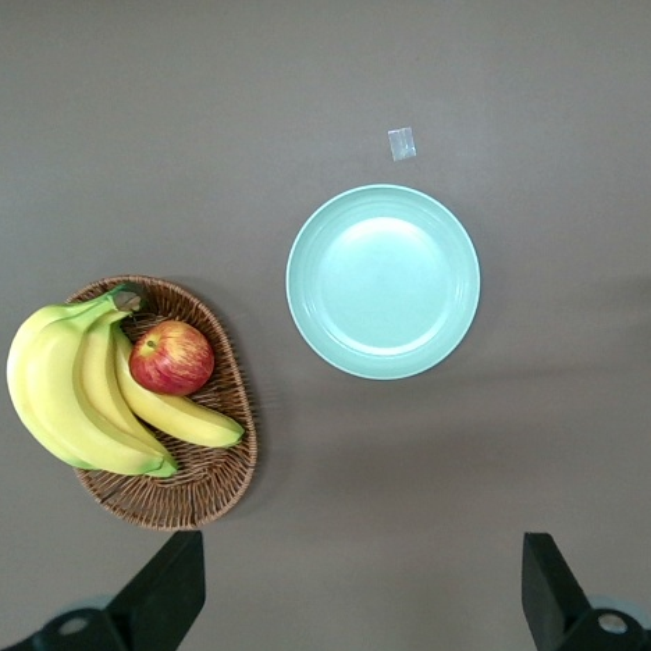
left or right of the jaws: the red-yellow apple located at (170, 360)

left

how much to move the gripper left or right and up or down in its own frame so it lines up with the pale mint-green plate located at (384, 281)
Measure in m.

left: 0.006 m / up: 0.088 m

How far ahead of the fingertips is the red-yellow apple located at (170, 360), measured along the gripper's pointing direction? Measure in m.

0.357 m

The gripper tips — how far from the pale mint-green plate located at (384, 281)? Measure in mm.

422 mm

